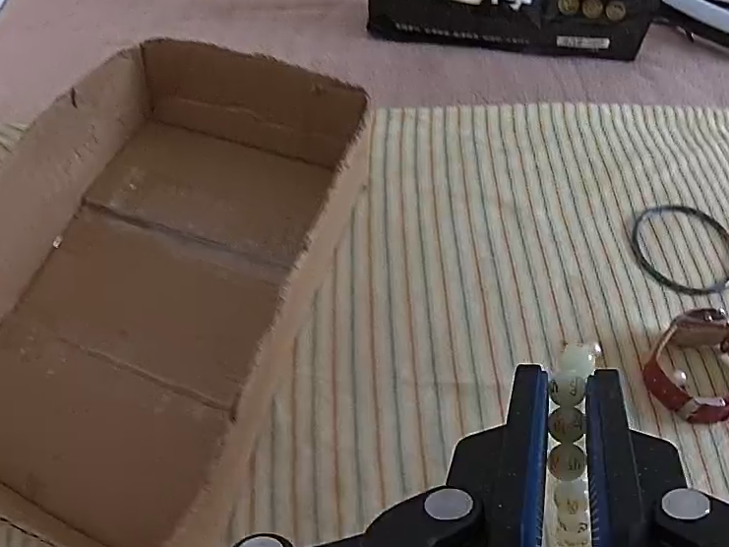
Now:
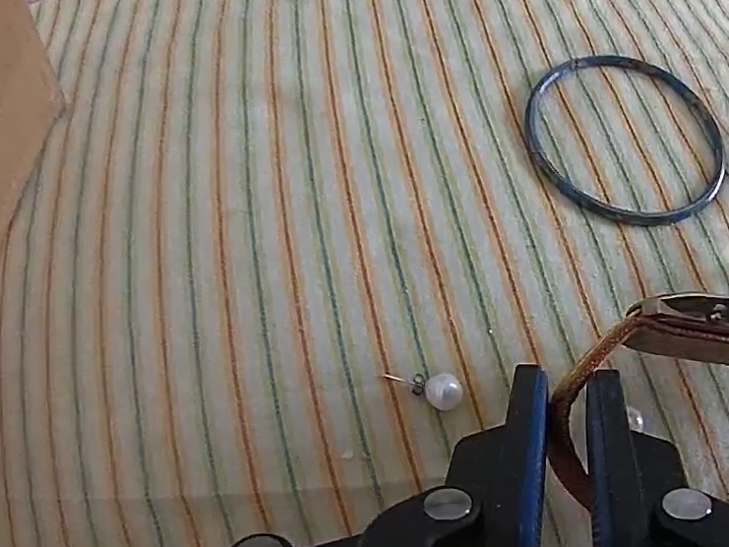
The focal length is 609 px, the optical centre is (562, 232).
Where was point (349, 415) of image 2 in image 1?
[545, 356]
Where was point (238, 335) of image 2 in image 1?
[489, 315]
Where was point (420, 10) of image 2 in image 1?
[575, 168]
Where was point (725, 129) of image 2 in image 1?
out of view
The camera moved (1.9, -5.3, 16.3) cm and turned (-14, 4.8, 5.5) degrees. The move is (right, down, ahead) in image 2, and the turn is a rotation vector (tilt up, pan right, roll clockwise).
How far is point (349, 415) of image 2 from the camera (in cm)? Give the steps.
Match in image 1: (545, 356)
Lens distortion: too large to triangulate
Depth by eye ≈ 13.2 cm
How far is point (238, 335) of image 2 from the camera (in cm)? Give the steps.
Match in image 1: (489, 315)
Lens distortion: too large to triangulate
Depth by eye ≈ 13.4 cm
